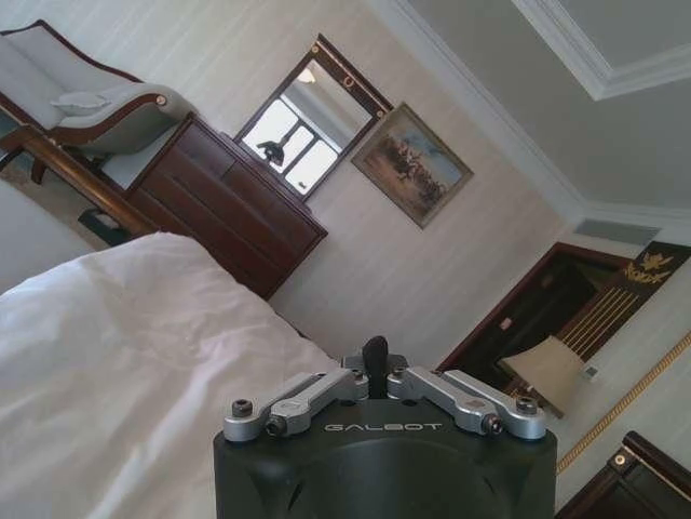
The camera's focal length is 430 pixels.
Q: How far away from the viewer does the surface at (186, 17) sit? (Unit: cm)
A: It's about 288.6 cm away.
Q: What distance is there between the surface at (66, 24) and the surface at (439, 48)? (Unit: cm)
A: I get 255.8 cm.
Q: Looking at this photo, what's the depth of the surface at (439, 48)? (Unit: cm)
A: I'd estimate 310.1 cm.
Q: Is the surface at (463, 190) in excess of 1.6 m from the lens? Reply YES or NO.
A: YES
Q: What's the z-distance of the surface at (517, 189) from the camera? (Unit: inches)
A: Its depth is about 135.3 in.
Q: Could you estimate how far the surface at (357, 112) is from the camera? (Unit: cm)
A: About 314.1 cm from the camera.
